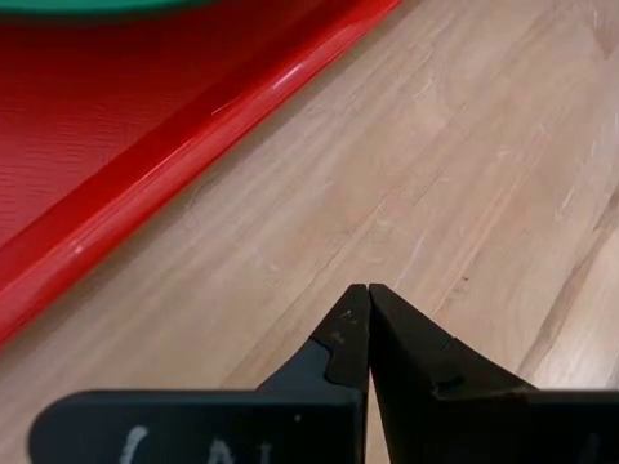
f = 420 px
For pixel x=19, y=31 and pixel x=417, y=192, whose distance to the camera is larger? -> pixel x=417, y=192
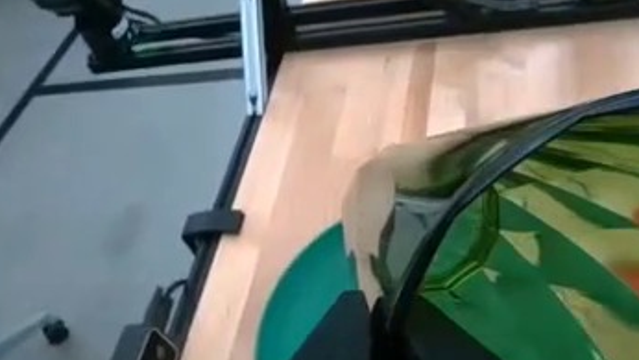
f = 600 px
For pixel x=331, y=324 and pixel x=222, y=91, whose distance to the camera is larger? -> pixel x=222, y=91
